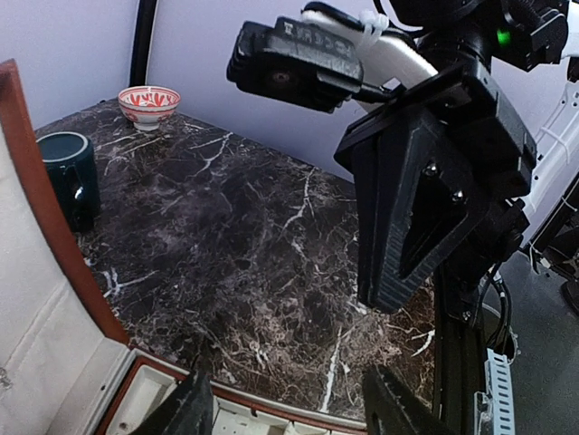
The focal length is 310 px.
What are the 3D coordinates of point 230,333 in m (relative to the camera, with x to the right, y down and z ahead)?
(-0.046, 0.103, 0.265)

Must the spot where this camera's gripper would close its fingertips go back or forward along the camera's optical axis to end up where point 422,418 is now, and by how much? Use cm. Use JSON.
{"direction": "back", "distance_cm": 3.5}

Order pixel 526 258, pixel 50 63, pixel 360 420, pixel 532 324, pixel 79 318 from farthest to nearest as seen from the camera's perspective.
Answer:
pixel 526 258 → pixel 50 63 → pixel 532 324 → pixel 79 318 → pixel 360 420

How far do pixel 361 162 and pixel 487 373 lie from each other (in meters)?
0.326

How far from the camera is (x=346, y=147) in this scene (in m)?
0.166

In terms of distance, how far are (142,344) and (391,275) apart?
0.696 feet

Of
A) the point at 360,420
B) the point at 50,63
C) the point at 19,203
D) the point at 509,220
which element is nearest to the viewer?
the point at 360,420

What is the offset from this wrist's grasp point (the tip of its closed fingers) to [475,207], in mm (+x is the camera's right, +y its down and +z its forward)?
(92, -59, 38)

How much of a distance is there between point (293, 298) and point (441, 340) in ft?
0.610

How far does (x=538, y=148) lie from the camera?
0.289 m

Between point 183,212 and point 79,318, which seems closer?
point 79,318

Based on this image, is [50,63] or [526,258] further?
[526,258]

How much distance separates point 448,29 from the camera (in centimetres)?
14.9

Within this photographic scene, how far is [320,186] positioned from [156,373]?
402 millimetres

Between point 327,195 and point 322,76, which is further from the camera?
point 327,195

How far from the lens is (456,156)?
125mm

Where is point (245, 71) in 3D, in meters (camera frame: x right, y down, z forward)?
(-0.015, -0.060, 0.117)

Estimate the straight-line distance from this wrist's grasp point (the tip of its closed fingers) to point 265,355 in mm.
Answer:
178

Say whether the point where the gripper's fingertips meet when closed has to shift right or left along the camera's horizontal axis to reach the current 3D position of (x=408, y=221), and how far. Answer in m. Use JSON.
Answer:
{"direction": "right", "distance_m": 0.051}

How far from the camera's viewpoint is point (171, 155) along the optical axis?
0.464 metres

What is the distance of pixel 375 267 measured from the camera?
123mm

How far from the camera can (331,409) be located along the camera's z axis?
0.750ft

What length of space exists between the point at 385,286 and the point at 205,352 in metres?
0.183

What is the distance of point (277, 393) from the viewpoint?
0.231 meters

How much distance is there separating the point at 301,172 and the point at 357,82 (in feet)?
1.362

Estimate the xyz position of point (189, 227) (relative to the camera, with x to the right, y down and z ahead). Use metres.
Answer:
(-0.108, 0.010, 0.355)

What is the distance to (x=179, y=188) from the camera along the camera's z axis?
16.05 inches
